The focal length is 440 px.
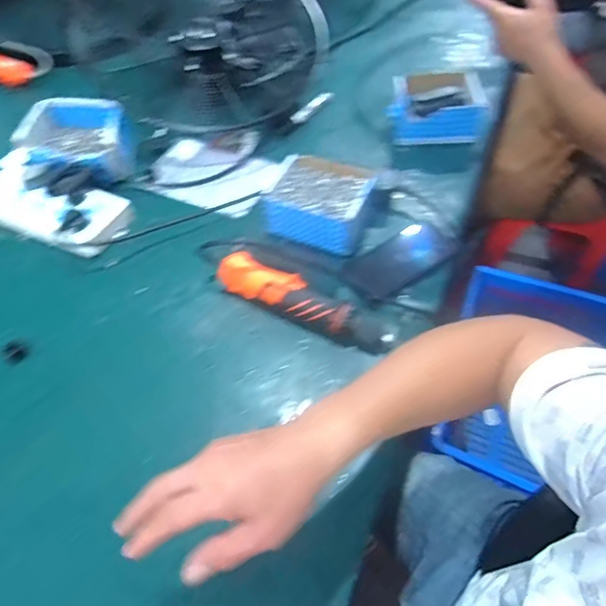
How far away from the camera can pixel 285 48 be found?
0.93 m

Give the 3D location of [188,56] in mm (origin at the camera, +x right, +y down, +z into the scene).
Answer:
(-223, -481, 854)

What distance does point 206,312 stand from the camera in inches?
24.23

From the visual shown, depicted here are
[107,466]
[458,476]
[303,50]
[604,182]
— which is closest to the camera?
[107,466]

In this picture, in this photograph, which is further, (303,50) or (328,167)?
(303,50)

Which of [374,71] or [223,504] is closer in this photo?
[223,504]

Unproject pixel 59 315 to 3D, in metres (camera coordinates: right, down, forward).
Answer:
(-0.337, 0.017, 0.608)

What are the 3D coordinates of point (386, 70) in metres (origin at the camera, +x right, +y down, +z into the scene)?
(0.195, -0.547, 1.031)

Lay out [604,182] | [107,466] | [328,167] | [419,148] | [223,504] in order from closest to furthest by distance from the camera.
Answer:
1. [223,504]
2. [107,466]
3. [328,167]
4. [419,148]
5. [604,182]

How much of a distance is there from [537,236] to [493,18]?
1097mm

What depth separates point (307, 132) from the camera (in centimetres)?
84.9

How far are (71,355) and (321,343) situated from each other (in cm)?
32.9

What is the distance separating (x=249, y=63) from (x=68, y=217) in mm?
505

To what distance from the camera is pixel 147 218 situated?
70.3cm

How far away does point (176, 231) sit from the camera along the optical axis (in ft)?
2.21

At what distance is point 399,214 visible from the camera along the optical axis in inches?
26.95

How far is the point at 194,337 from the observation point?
608mm

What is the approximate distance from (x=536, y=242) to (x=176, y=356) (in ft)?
5.10

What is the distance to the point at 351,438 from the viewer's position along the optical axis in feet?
1.05

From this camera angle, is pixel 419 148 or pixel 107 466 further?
pixel 419 148

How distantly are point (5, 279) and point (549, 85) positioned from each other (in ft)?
3.16

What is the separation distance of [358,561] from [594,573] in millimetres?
269

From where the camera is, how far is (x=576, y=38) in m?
1.55
